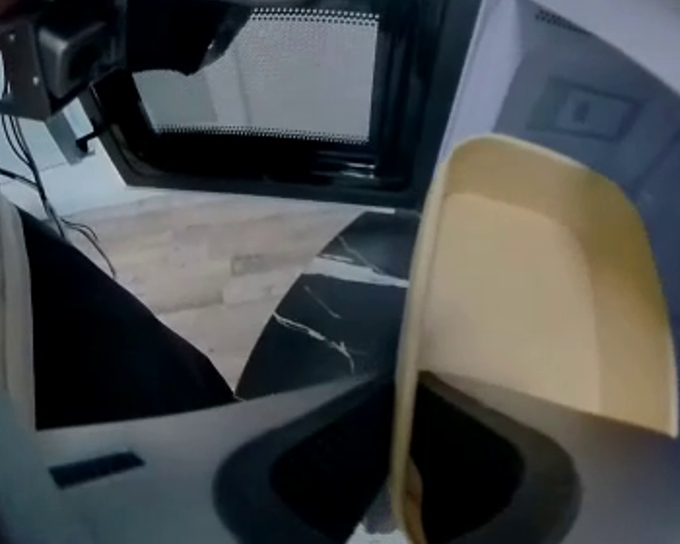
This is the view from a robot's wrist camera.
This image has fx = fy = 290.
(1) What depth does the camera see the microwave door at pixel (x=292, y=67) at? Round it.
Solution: 19 centimeters
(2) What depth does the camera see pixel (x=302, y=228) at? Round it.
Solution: 112 centimeters
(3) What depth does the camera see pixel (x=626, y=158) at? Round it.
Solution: 20 centimeters
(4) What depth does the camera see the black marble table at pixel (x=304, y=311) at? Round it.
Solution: 26 centimeters
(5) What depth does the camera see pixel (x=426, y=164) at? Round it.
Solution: 23 centimeters
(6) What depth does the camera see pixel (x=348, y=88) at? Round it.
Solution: 20 centimeters
